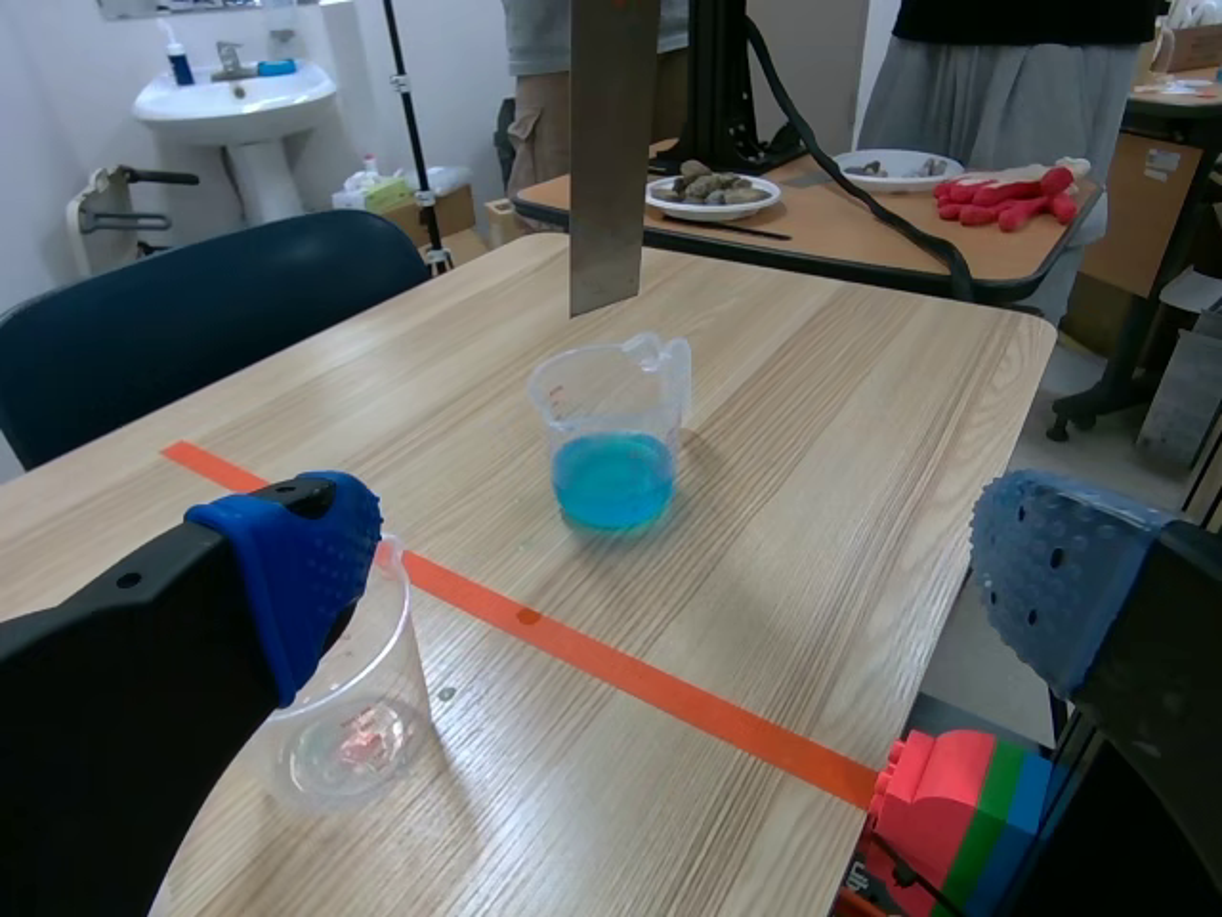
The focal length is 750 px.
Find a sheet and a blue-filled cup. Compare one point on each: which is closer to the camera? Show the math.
Sheet: pixel (615, 151), depth ≈ 33.0 cm
Blue-filled cup: pixel (615, 432), depth ≈ 41.7 cm
Depths: 33.0 < 41.7
Answer: sheet
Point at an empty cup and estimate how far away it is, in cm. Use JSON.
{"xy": [363, 707], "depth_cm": 28.3}
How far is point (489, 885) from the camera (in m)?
0.29
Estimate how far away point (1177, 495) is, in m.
1.58
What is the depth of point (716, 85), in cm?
103.9
